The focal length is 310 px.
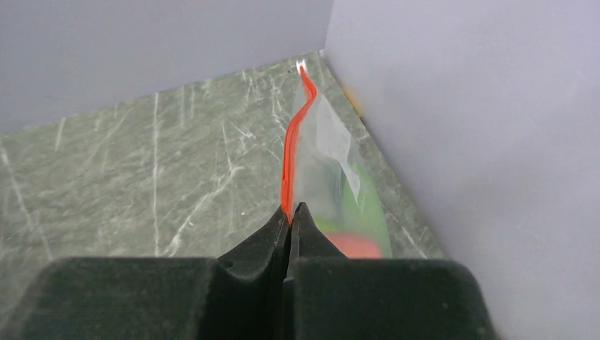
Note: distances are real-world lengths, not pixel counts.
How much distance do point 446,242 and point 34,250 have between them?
1.984 ft

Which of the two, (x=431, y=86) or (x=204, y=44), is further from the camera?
(x=204, y=44)

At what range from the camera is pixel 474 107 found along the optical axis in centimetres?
36.3

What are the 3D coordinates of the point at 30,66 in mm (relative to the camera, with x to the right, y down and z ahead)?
(-376, -139, 416)

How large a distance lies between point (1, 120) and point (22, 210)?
14.9 cm

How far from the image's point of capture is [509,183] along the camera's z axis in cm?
35.4

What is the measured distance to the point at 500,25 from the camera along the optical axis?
11.91 inches

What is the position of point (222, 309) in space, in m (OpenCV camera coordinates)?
(-0.010, 0.018, 0.038)

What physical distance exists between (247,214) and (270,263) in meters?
0.410

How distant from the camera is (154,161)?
0.491 m

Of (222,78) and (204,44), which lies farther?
(222,78)

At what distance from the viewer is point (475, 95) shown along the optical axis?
0.356 meters

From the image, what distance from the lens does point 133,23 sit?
1.400 ft

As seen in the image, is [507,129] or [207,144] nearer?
[507,129]

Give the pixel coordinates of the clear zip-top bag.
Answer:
[332, 166]

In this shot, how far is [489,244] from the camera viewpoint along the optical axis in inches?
16.32

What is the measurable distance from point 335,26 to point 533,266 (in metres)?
0.495

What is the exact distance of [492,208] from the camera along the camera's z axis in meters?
0.389
